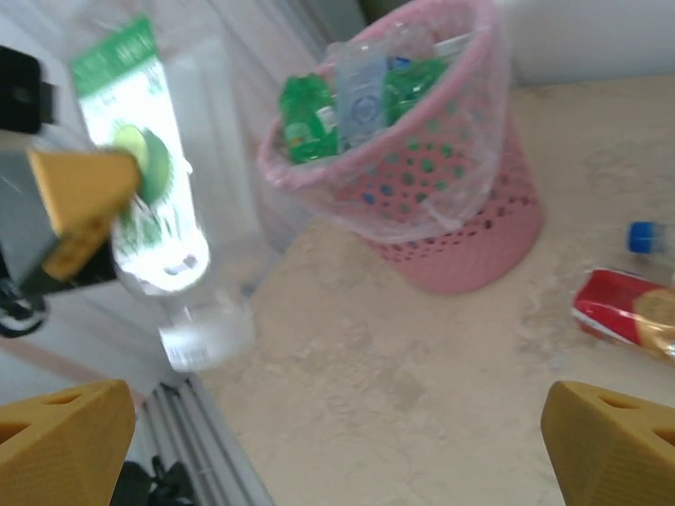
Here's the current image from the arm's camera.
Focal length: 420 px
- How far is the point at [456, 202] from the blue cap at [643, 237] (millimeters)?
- Roughly 180 mm
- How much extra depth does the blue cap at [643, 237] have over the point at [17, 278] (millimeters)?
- Roughly 207 mm
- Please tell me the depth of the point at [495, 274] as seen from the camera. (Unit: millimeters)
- Roughly 473 mm
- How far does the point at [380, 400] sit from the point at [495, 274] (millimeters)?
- Roughly 197 mm
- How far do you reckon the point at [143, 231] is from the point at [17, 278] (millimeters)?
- Roughly 54 mm
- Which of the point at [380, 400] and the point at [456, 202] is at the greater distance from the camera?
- The point at [380, 400]
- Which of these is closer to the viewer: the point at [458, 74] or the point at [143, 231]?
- The point at [143, 231]
